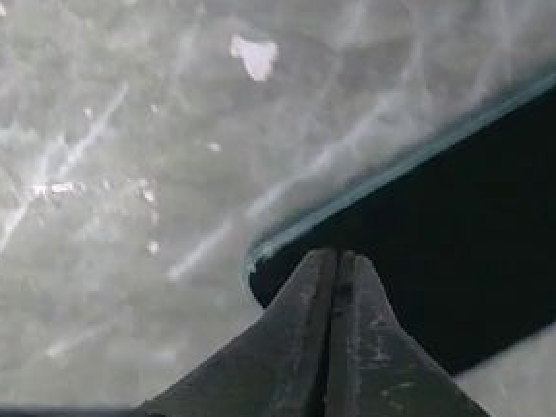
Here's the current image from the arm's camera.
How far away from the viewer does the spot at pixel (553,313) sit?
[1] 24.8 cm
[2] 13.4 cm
[1]

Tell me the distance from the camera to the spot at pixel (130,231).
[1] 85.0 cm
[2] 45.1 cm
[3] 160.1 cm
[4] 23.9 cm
[4]

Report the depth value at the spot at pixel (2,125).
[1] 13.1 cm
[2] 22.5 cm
[2]

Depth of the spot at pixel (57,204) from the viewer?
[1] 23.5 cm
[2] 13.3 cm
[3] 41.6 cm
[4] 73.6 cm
[1]

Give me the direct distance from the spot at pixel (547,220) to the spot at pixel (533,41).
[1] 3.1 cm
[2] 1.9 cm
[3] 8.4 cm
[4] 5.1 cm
[4]

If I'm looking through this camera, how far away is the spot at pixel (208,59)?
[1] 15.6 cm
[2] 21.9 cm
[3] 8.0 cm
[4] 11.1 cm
[2]

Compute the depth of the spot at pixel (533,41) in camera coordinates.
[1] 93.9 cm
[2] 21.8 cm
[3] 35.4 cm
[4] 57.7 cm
[2]

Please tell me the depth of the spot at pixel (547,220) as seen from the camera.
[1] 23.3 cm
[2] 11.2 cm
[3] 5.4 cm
[1]

